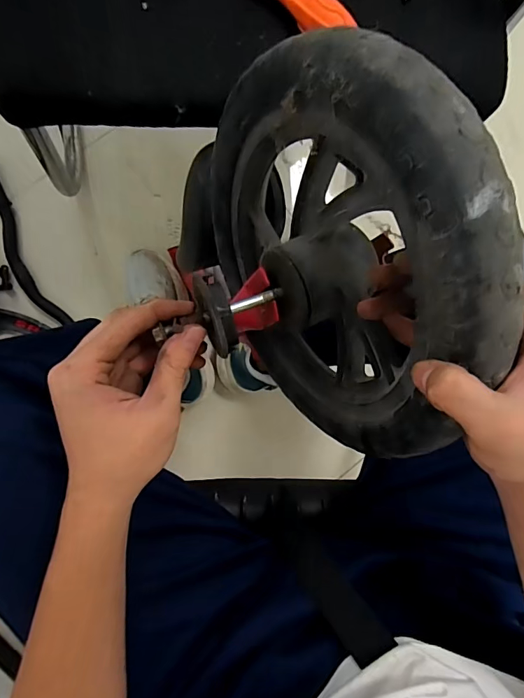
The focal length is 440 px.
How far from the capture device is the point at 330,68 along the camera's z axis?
0.205 meters

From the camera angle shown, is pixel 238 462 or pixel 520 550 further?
pixel 238 462

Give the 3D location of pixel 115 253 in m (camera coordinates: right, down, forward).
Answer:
(-0.272, -0.175, 0.816)

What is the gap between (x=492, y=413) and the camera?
0.185 m

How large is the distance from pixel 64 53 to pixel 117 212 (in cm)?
45.7

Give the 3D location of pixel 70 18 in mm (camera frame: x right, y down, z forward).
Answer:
(-155, -266, 362)

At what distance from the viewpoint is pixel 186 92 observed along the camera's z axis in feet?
1.264

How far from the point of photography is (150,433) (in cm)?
25.1

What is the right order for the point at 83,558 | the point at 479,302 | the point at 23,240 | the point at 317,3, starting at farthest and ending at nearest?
the point at 23,240 → the point at 317,3 → the point at 83,558 → the point at 479,302

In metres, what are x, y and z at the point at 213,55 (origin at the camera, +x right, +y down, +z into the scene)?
(-0.042, -0.254, 0.386)

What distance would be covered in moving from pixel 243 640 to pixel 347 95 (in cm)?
37.5

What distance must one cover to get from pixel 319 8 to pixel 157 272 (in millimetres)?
464

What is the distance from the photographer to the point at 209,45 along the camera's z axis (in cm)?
38.5

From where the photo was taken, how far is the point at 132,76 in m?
0.377

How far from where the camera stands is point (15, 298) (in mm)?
780

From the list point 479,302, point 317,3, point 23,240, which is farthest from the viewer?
point 23,240

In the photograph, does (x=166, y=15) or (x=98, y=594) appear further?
(x=166, y=15)

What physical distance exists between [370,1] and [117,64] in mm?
231

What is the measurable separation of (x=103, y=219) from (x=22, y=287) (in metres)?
0.185

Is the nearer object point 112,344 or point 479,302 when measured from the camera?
point 479,302

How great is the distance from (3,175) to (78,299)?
238 mm

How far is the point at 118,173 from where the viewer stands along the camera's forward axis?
79.9cm

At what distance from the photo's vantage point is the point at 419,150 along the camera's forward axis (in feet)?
0.595
